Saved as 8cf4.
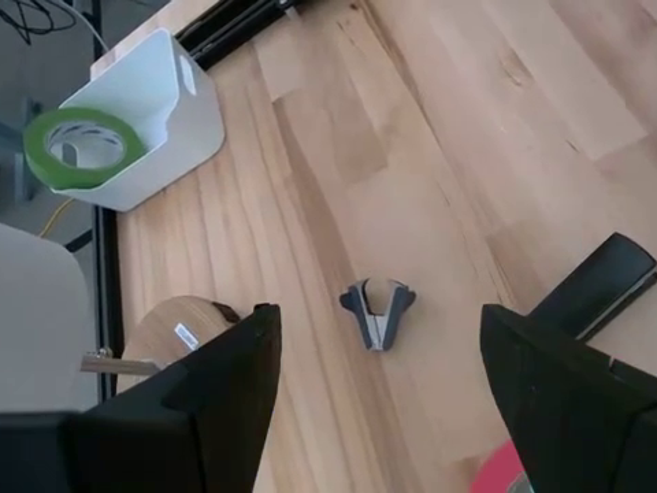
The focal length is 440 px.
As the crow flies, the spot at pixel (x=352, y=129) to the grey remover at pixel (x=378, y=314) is 19 cm.
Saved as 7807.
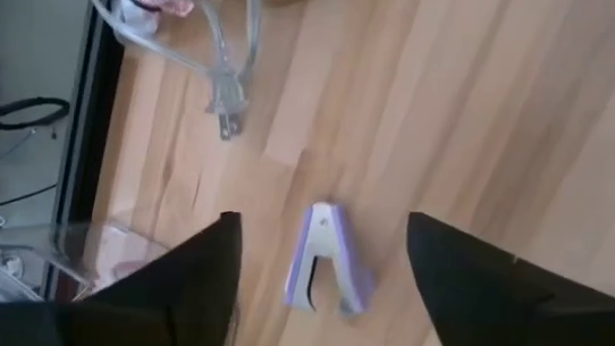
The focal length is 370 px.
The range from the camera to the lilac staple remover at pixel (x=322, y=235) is 19 cm.
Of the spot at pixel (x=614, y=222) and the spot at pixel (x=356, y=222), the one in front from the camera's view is the spot at pixel (x=614, y=222).
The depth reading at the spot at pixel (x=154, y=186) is 25 cm.
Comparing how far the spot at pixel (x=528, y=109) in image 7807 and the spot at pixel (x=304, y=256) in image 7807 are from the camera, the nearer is the spot at pixel (x=528, y=109) in image 7807.
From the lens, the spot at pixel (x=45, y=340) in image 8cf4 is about 24 cm away.
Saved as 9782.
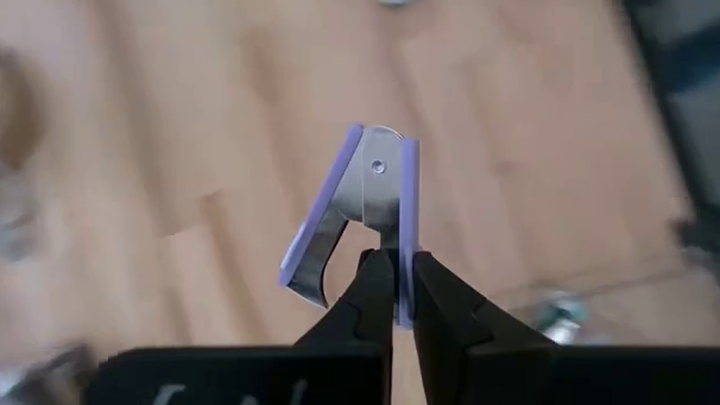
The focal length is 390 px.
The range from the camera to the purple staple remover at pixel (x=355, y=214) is 12 cm.
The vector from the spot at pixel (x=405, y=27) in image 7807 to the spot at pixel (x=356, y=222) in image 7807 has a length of 10 cm.
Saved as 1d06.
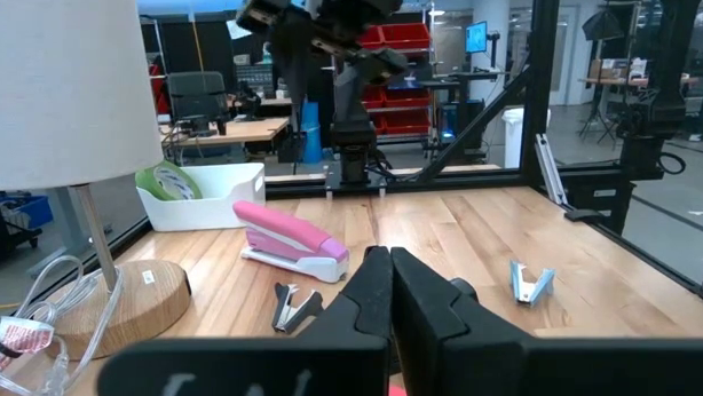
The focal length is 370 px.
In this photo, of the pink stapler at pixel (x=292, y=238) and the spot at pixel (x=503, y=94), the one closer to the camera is the pink stapler at pixel (x=292, y=238).
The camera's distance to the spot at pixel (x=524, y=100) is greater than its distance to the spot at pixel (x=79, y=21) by 43 cm.
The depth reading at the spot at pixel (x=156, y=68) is 498 cm.
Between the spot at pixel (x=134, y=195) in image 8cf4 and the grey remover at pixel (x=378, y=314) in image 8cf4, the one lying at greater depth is the spot at pixel (x=134, y=195) in image 8cf4.
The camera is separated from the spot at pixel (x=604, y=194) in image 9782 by 34 cm.
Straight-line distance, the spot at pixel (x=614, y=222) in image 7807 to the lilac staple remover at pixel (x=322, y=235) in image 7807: 12 cm.
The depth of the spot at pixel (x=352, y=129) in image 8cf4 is 43 cm.
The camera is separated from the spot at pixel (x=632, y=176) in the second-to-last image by 34 cm.
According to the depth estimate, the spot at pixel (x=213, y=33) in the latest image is 494 cm from the camera.
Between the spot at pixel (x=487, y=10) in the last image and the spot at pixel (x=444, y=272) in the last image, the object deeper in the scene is the spot at pixel (x=487, y=10) in the last image.
